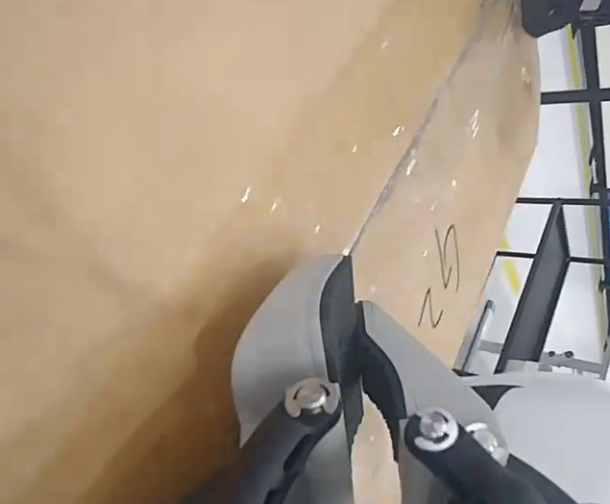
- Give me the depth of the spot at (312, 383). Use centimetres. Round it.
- 9 cm
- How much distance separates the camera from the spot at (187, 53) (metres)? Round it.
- 0.09 m
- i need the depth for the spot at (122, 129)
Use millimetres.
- 84 mm
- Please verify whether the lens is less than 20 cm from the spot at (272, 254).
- Yes
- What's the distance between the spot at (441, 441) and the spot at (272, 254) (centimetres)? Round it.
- 6 cm
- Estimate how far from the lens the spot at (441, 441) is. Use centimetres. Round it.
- 8 cm
